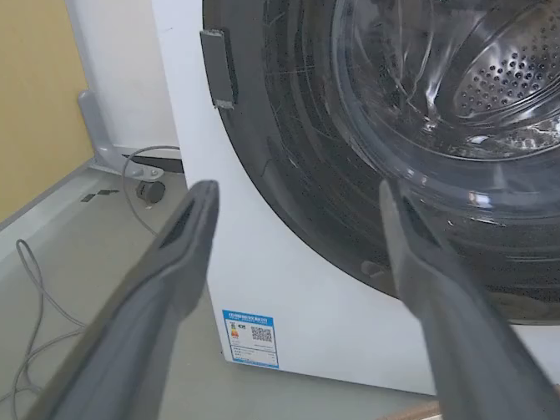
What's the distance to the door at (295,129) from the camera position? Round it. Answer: Roughly 34 centimeters.
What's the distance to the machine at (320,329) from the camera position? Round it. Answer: Roughly 51 centimeters.
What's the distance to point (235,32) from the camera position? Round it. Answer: Roughly 29 centimeters.
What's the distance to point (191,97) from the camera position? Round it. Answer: Roughly 37 centimeters.
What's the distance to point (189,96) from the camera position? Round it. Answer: Roughly 37 centimeters.
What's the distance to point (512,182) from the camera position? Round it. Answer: Roughly 37 centimeters.
